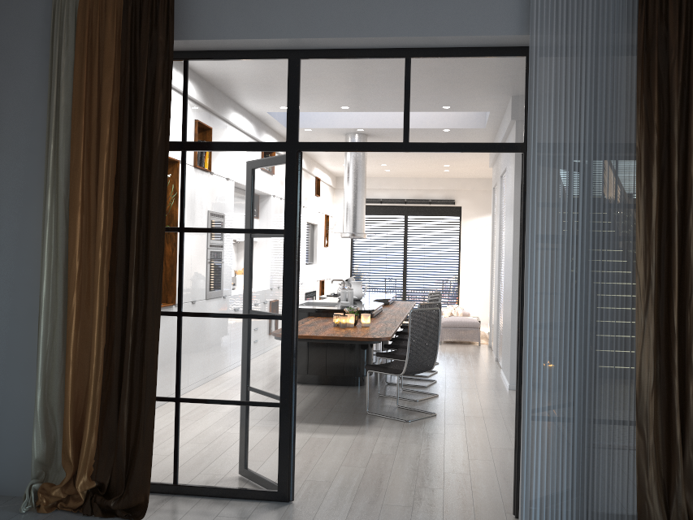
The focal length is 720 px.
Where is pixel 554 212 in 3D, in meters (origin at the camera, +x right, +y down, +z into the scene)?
(1.12, -0.26, 3.86)

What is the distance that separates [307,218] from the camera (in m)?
13.9

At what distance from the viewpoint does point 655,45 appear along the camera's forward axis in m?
3.68

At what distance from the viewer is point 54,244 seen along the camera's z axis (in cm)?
422

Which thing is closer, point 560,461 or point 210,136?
point 560,461

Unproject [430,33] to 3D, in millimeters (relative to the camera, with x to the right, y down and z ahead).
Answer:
(468, -1252, 3972)

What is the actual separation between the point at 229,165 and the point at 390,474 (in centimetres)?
233

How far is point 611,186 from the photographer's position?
380 centimetres

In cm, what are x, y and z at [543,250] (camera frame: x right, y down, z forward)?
(106, -5, 384)

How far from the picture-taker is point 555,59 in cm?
386

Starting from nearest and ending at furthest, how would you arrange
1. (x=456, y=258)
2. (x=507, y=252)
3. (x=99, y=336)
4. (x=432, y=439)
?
(x=99, y=336), (x=432, y=439), (x=507, y=252), (x=456, y=258)

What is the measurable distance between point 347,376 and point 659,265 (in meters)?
4.97

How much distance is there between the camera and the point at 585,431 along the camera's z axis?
12.5ft

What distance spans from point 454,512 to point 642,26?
2.87m

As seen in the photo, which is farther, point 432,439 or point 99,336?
point 432,439

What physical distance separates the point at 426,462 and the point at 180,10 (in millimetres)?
3449

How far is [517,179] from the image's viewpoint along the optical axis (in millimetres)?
8203

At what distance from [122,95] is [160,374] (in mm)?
1678

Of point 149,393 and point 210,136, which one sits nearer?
point 149,393

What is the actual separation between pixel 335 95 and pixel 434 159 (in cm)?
950

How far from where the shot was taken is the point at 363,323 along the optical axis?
7.04m

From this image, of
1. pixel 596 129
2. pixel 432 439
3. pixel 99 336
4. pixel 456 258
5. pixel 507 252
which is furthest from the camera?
pixel 456 258

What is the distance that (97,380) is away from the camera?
413cm
